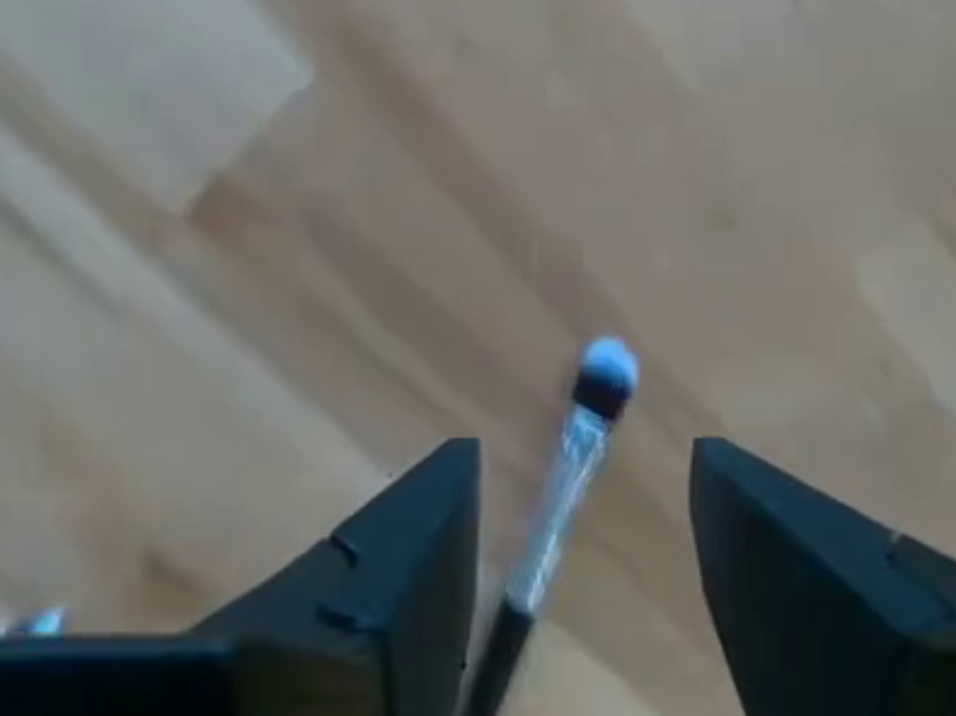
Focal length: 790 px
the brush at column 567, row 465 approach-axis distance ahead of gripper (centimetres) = 3
